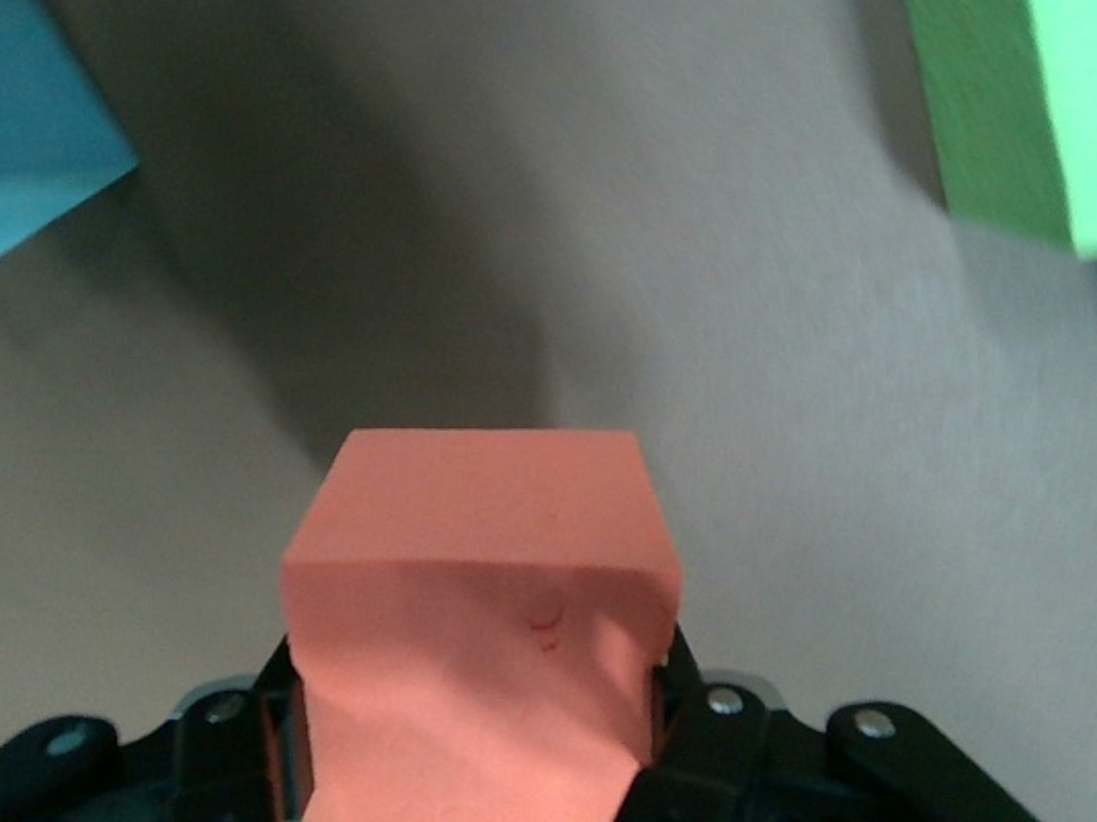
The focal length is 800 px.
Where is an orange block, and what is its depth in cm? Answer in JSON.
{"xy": [484, 581], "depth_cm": 12.0}
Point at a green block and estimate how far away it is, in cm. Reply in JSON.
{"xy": [1050, 21], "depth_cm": 13.6}
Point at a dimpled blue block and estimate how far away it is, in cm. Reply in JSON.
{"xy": [1, 136], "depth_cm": 18.2}
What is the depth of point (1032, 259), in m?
0.199
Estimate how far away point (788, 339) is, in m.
0.211
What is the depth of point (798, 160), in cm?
20.0
